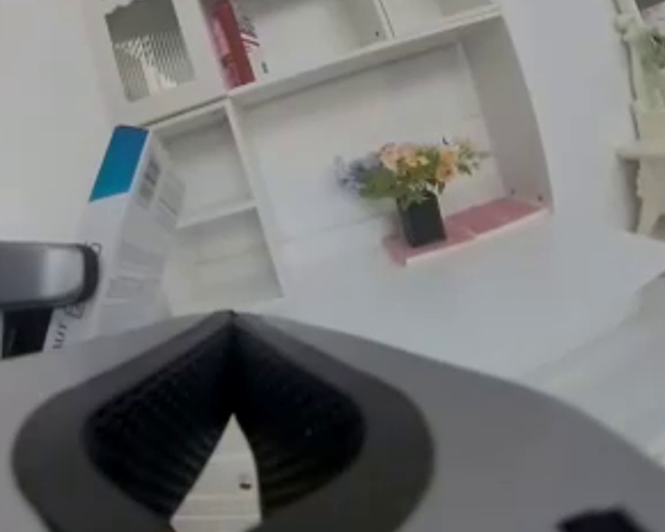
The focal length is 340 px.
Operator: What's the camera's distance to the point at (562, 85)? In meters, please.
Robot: Around 0.98 m
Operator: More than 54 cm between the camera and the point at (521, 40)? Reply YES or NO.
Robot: YES
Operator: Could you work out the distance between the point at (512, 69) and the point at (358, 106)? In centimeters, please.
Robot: Around 42 cm
